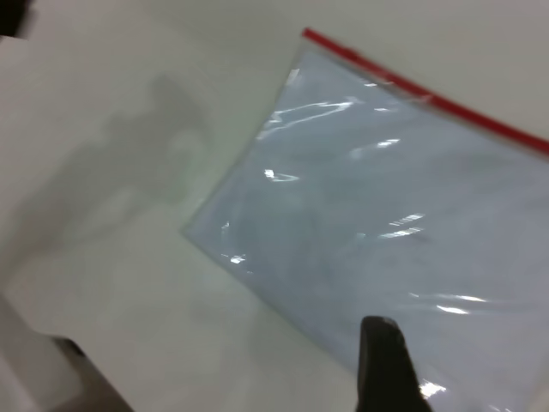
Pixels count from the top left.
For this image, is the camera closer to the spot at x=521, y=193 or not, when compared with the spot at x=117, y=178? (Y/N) Y
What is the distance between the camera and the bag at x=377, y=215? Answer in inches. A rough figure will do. The bag at x=377, y=215 is at a depth of 17 inches.
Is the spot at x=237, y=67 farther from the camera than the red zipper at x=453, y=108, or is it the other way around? Comparing the spot at x=237, y=67 with the red zipper at x=453, y=108, the object at greater depth is the spot at x=237, y=67.
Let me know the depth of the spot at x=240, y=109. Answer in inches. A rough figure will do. From where the picture was taken, the spot at x=240, y=109 is about 21 inches away.
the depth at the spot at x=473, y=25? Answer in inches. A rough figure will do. The spot at x=473, y=25 is at a depth of 18 inches.
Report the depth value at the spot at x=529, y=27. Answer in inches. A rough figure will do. The distance between the lens and the spot at x=529, y=27 is 17 inches.
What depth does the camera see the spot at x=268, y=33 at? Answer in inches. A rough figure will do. In this image, the depth of the spot at x=268, y=33 is roughly 22 inches.
